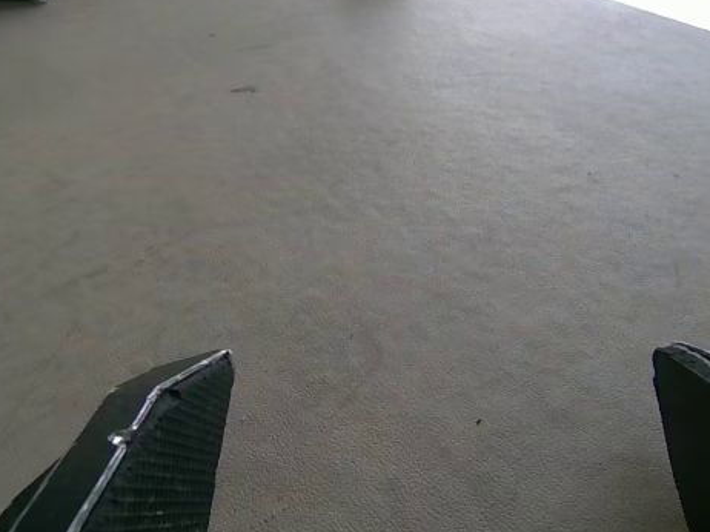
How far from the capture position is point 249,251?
14.1cm

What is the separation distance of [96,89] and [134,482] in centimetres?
17.7

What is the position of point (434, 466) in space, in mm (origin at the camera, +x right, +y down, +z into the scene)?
(13, 32, 94)

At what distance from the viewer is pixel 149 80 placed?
0.706 feet

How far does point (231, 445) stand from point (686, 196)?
12.2cm

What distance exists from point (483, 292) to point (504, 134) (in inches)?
2.71

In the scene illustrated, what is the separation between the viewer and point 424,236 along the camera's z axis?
141 millimetres

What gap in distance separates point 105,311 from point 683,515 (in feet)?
0.369

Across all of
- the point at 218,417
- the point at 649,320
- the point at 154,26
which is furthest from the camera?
the point at 154,26

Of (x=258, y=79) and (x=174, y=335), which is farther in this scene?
(x=258, y=79)

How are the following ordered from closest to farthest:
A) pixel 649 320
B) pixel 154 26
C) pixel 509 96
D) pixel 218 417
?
pixel 218 417, pixel 649 320, pixel 509 96, pixel 154 26

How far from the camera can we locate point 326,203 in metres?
0.154

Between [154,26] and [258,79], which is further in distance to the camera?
[154,26]

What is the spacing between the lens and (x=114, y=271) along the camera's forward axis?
13.8cm

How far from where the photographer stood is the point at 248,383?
0.111m

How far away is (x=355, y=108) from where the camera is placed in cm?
19.3

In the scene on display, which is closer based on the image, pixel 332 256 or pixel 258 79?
pixel 332 256

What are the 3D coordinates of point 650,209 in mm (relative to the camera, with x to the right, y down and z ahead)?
(72, -14, 143)

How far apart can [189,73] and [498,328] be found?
6.12 inches

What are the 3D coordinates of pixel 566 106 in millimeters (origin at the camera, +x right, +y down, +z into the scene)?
(65, -49, 187)

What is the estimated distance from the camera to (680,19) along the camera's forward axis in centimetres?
24.0

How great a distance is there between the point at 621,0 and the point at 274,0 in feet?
0.495

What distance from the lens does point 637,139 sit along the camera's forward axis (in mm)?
170
